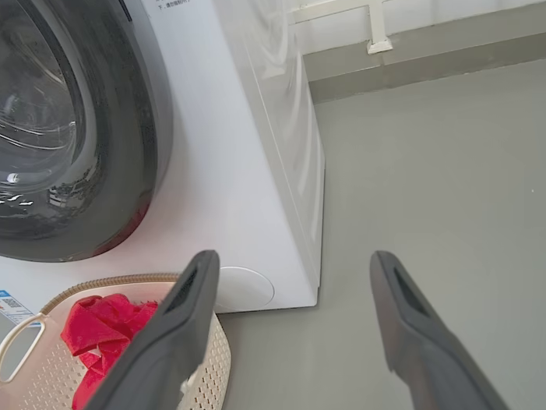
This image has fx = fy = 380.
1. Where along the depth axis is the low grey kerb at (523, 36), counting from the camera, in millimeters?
1025
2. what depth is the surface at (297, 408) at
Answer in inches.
19.4
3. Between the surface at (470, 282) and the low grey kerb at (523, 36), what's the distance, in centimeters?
81.1
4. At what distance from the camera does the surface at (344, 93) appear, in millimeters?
1180
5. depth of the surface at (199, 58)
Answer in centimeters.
36.7
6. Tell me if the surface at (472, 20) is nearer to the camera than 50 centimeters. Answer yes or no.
no
